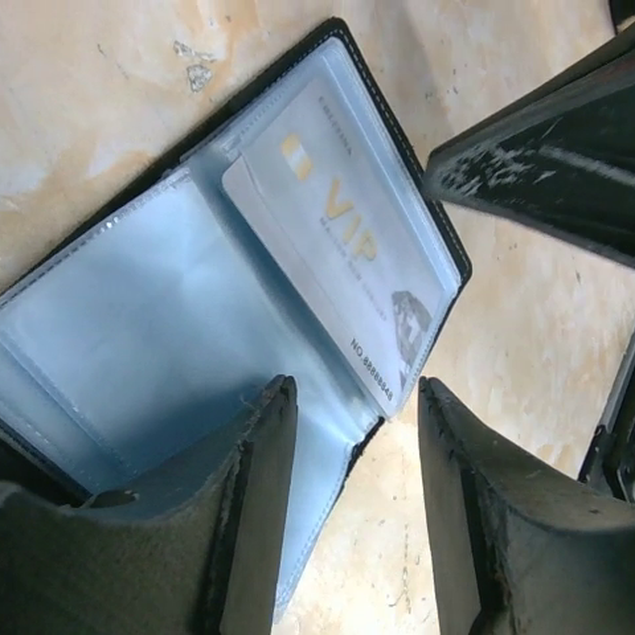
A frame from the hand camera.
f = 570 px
the thin pale card forward distance from tips along the approach axis: 4 centimetres.
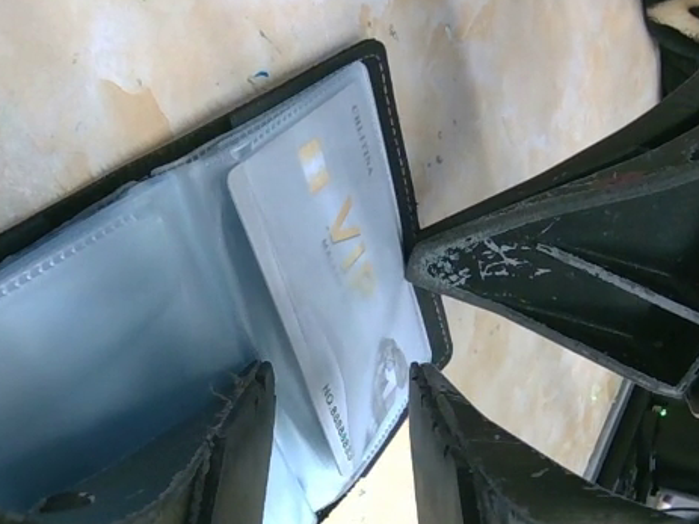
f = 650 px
the pale VIP credit card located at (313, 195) forward distance from tips along the approach axis: 3 centimetres.
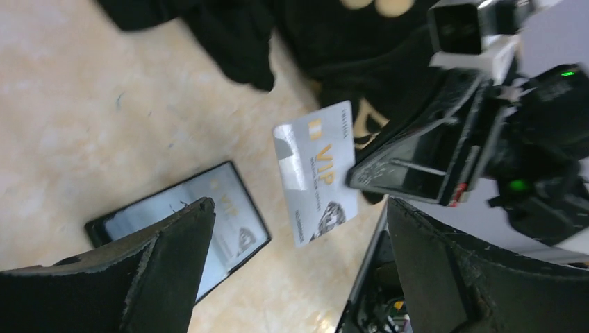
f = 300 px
the silver VIP card located at (313, 139) forward distance from tips along the approach axis: 4 centimetres.
